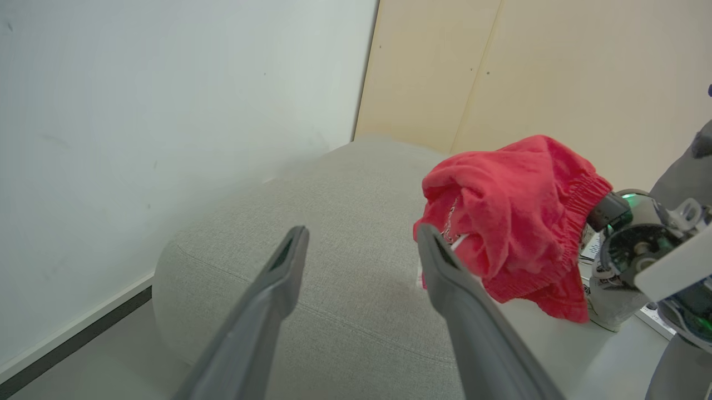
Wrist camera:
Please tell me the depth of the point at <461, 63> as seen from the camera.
Approximately 51.6 inches.
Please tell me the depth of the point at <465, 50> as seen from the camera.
Approximately 50.5 inches.
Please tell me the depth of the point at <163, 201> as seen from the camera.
Approximately 25.2 inches.
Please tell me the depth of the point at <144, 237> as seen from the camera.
Approximately 24.6 inches.
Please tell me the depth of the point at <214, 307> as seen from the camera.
Approximately 15.5 inches.
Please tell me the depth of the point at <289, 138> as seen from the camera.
Approximately 41.9 inches.
